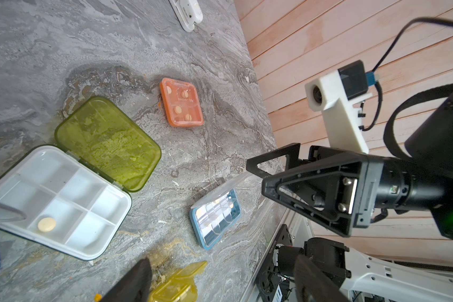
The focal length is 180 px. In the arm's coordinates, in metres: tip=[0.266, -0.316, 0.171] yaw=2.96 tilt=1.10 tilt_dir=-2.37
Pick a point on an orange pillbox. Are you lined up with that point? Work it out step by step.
Orange pillbox: pixel (180, 95)
Going straight down, the gripper lands at: (113, 247)
Offset right in the picture ≈ 0.048 m
Offset up in the picture ≈ 0.200 m
Picture right, in the arm's axes = (cos(yaw), sin(yaw)) = (cos(2.96), sin(2.96)) = (-0.984, 0.181)
Picture up, in the arm's axes = (-sin(yaw), cos(yaw)) = (-0.181, -0.984)
Move = offset right × picture right + offset up × picture up = 0.048 × (-0.984, 0.181) + 0.200 × (-0.181, -0.984) = (-0.083, -0.188) m
Target = tip + move = (0.266, -0.316) + (-0.083, -0.188) = (0.183, -0.504) m
Length of the move = √((-0.083)² + (-0.188)²) = 0.206 m
Lined up (within 0.02 m)? 0.206 ≥ 0.02, so no
